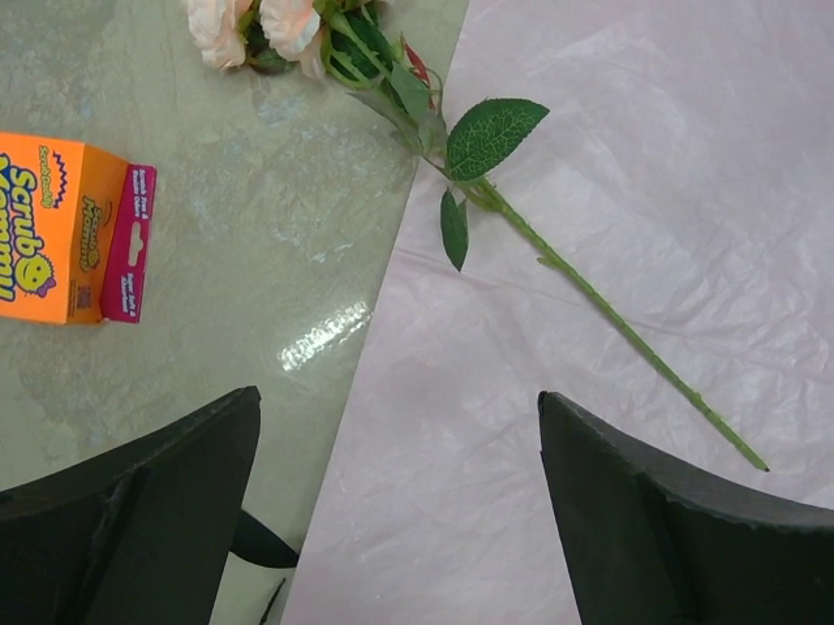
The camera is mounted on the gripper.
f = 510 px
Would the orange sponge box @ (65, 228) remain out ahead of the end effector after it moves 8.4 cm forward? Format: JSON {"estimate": true}
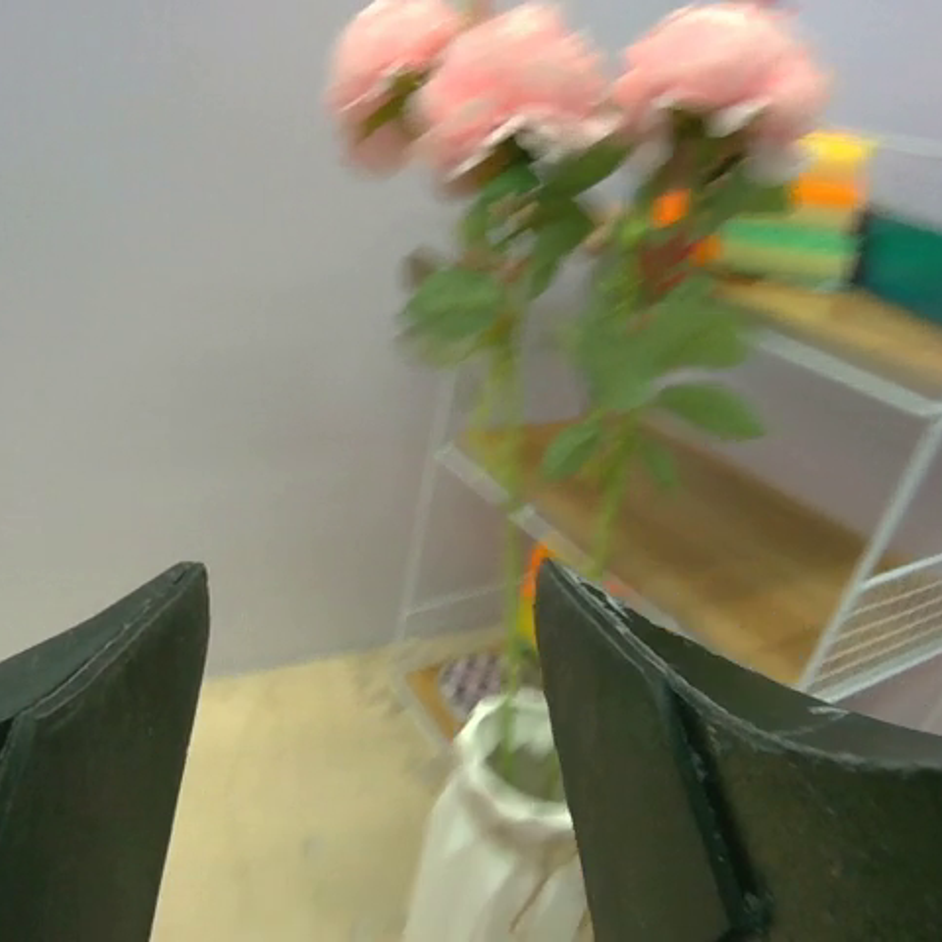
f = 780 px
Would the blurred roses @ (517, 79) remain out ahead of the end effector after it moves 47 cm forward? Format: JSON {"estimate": false}
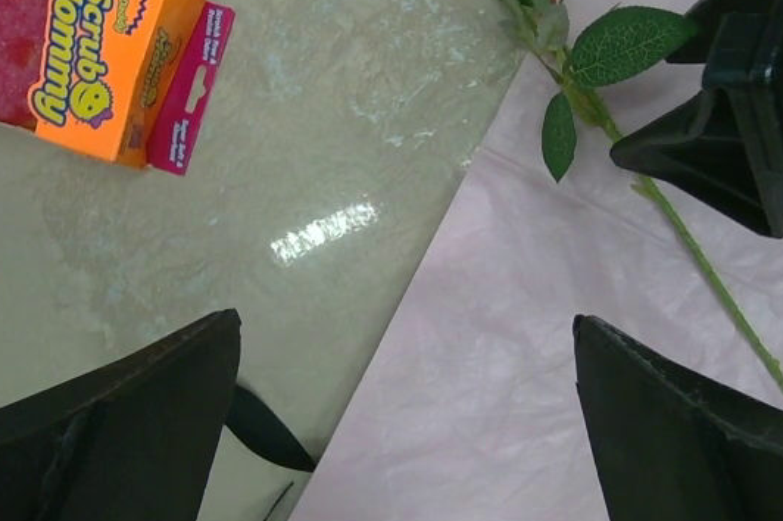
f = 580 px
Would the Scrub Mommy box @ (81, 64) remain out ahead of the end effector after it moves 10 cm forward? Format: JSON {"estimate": true}
